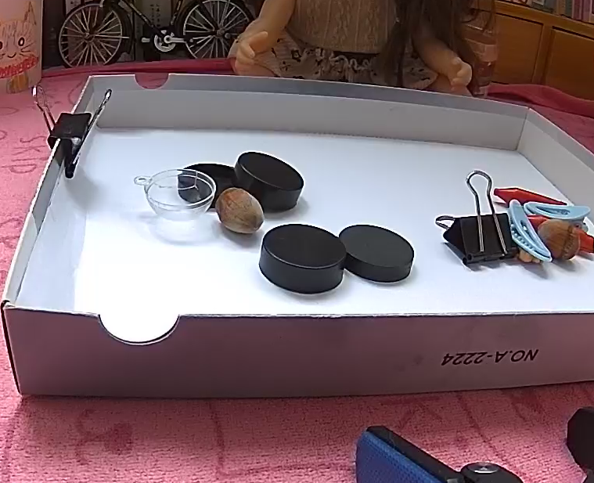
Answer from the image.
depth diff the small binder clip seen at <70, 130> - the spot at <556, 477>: 86 millimetres
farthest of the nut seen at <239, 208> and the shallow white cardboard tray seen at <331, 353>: the nut
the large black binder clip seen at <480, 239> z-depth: 265 millimetres
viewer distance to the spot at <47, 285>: 181 millimetres
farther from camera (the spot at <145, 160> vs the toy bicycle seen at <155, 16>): the toy bicycle seen at <155, 16>
